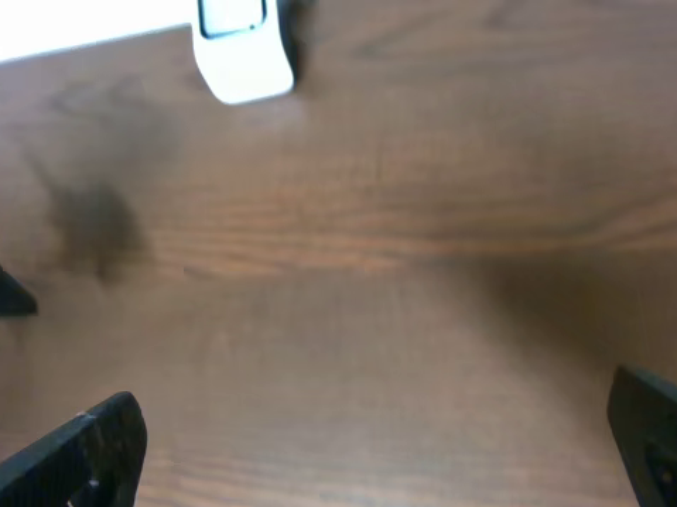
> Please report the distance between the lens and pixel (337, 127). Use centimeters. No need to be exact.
45 cm
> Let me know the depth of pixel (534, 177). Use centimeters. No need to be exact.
37 cm
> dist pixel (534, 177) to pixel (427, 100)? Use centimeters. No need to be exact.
13 cm
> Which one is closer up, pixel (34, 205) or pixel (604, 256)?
Pixel (604, 256)
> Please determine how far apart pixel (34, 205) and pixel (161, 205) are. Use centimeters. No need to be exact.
16 cm
